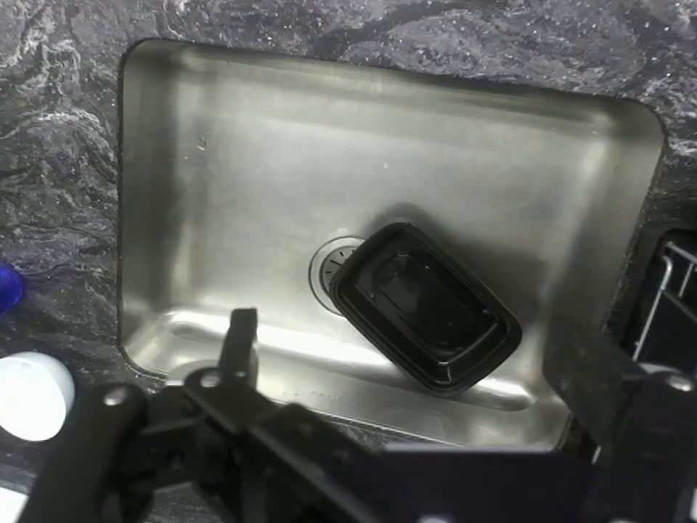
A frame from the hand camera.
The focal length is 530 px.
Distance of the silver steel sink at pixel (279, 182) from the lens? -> I'd say 69.3 cm.
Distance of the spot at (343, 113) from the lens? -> I'd say 65.0 cm.
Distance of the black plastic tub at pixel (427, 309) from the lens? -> I'd say 71.3 cm.
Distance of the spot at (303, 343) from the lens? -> I'd say 76.6 cm.
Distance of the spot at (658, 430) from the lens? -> I'd say 9.6 cm.
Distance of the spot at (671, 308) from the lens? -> I'd say 43.9 cm.
